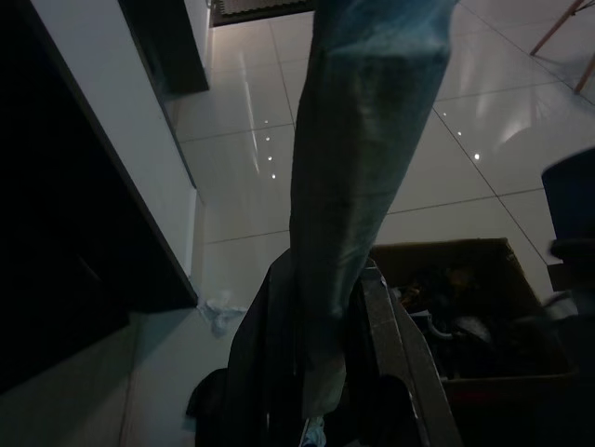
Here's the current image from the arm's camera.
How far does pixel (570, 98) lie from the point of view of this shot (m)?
Maybe 1.260 meters.
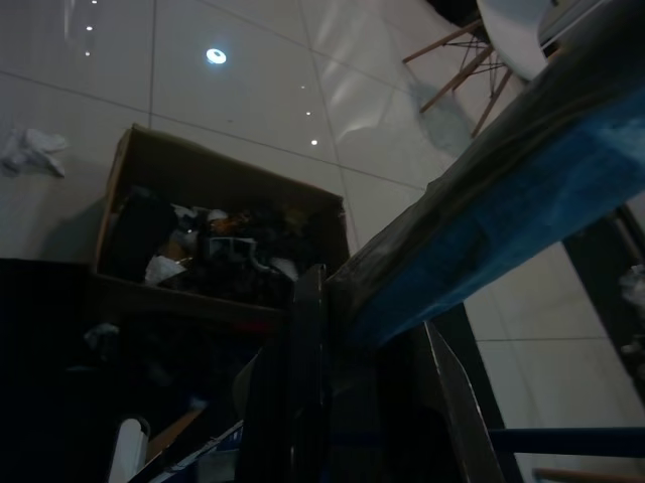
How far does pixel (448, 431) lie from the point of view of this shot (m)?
Maybe 0.062 meters.
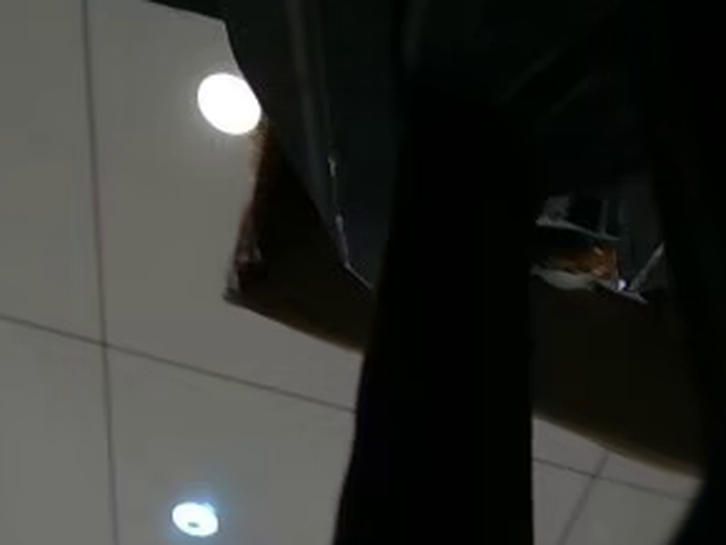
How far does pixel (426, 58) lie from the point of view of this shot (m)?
Maybe 0.064 meters.
